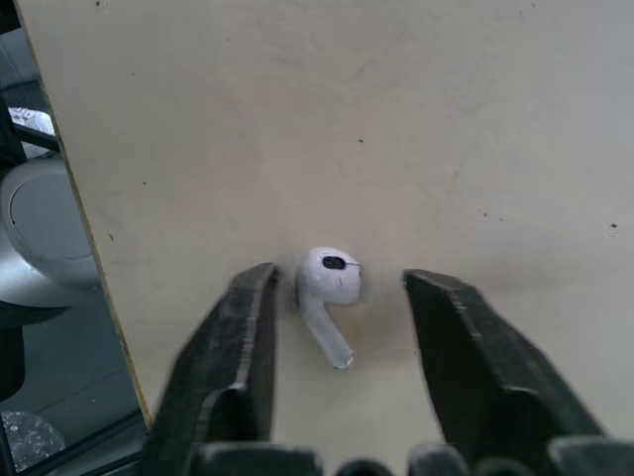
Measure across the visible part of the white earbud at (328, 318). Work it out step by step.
Real span ≈ 2.8 cm
Edges: (328, 248), (328, 357)
Span in the image = 357 − 248 = 109 px
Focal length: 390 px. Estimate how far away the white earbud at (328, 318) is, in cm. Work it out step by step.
Depth = focal length × real span / span in the image = 390 × 2.8 / 109 = 10.0 cm
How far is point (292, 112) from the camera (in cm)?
10.5
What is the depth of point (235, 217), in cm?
10.2
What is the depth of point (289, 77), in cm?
10.5
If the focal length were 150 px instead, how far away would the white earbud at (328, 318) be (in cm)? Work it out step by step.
Depth = focal length × real span / span in the image = 150 × 2.8 / 109 = 3.9 cm
